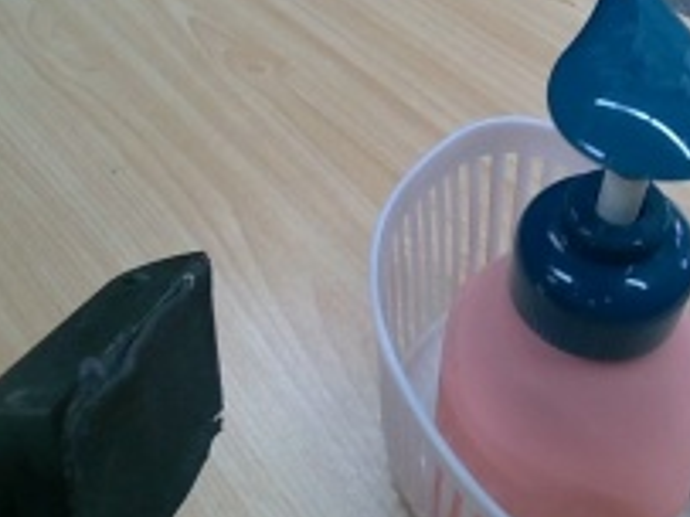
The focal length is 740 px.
Comparing how far the spot at pixel column 640, row 229 and the spot at pixel column 11, row 62 are from the camera, the nearer is the spot at pixel column 640, row 229.
The spot at pixel column 314, row 117 sits thirty-seven centimetres from the camera.
The spot at pixel column 161, row 205 appears at a camera distance of thirty-four centimetres.
The distance between the lens and the spot at pixel column 657, row 253 is fourteen centimetres.
The depth of the spot at pixel column 79, row 195 is thirty-five centimetres.
